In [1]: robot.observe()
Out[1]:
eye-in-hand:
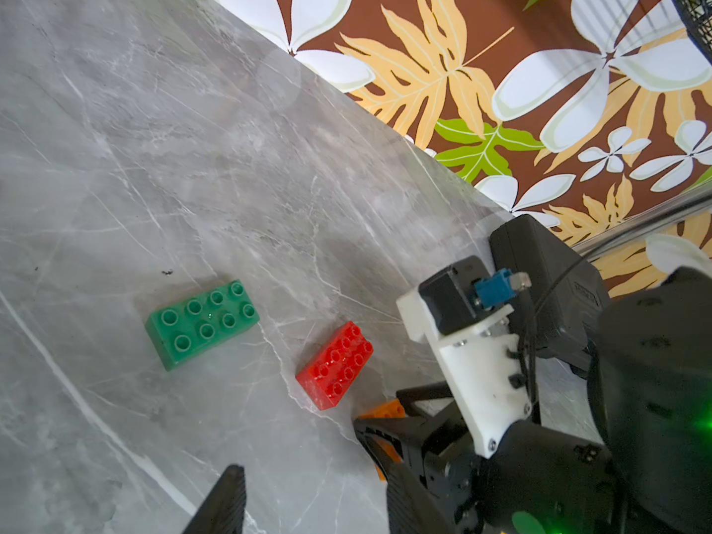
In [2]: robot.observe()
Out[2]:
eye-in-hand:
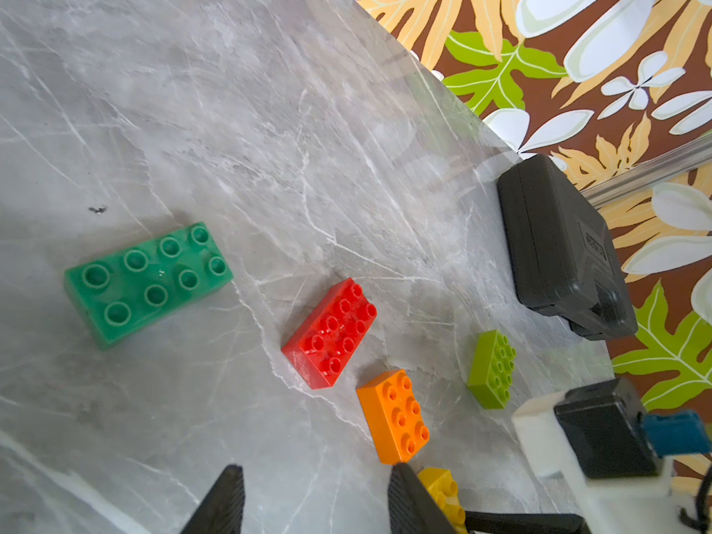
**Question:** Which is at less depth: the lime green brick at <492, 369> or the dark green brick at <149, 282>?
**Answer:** The dark green brick.

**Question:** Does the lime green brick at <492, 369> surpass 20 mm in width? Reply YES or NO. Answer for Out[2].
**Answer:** YES.

